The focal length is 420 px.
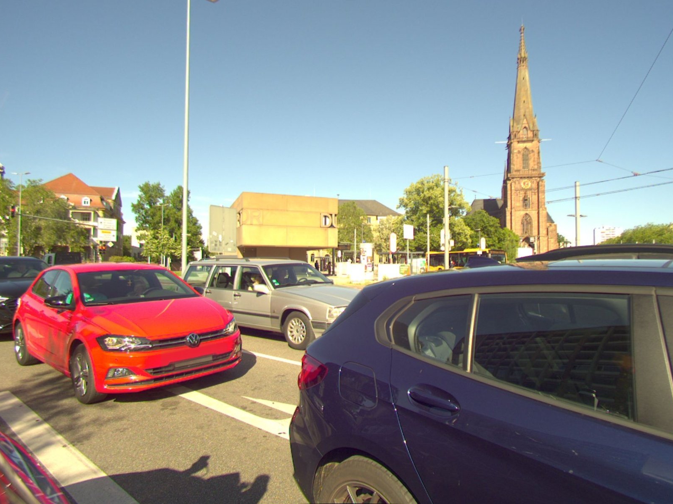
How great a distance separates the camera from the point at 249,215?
38008mm

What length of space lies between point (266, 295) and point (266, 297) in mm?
53

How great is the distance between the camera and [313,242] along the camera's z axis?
39.9 metres

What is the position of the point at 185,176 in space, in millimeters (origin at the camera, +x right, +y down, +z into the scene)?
(-5853, -2884, 16546)

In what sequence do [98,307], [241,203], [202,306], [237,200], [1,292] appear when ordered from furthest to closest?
[237,200] > [241,203] > [1,292] > [202,306] > [98,307]

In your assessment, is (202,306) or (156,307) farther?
(202,306)

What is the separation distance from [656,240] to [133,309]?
211 inches

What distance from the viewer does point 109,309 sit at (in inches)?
183

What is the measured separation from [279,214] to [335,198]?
19.1ft

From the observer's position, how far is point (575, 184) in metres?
29.4

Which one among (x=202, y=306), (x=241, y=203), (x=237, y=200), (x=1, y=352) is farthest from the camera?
(x=237, y=200)

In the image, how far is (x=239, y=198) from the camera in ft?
131

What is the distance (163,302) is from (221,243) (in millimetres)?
10234

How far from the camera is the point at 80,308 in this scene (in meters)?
4.69

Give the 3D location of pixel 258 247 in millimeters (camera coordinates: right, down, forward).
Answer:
(-7053, -443, 38113)

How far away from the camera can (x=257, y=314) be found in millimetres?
7329

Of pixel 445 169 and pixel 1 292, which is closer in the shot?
pixel 1 292

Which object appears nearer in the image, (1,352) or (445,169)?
(1,352)

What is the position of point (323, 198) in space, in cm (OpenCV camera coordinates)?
(-128, -501, 4052)

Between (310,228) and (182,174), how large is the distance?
23797 millimetres

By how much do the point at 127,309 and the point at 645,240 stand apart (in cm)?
535

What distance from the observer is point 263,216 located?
3843 cm

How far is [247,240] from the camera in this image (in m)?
37.9
